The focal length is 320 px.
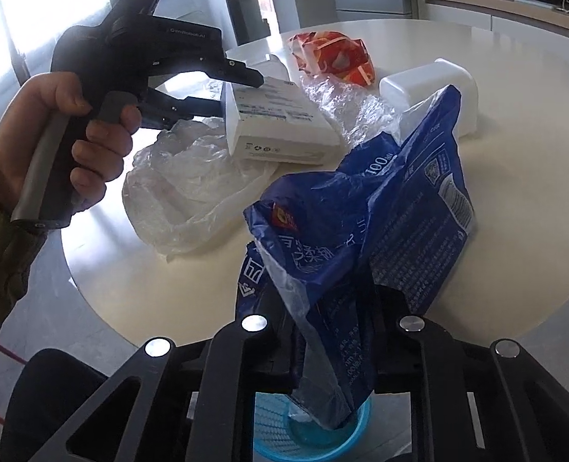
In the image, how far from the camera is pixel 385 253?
11.8 centimetres

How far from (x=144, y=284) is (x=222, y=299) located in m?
0.07

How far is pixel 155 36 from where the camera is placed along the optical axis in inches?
6.53

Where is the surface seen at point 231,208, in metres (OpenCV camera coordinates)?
(-0.036, -0.014, 0.209)

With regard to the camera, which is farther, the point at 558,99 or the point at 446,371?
the point at 558,99

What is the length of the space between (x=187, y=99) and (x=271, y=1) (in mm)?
1976

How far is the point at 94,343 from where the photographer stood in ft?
3.45

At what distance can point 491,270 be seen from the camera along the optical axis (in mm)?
142

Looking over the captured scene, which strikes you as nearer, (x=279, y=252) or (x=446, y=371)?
(x=446, y=371)

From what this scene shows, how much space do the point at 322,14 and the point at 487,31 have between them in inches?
54.31

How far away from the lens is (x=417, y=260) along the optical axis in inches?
5.00

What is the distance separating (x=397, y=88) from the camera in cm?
19.6

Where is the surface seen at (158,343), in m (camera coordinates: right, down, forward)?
(-0.035, 0.031, 0.079)

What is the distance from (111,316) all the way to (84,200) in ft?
0.26

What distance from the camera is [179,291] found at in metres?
0.19

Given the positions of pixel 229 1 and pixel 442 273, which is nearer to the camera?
pixel 442 273

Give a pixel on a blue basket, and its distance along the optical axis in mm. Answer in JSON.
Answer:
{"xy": [278, 443], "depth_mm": 591}

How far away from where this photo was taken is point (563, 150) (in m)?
0.18

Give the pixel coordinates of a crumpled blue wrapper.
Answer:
(370,212)
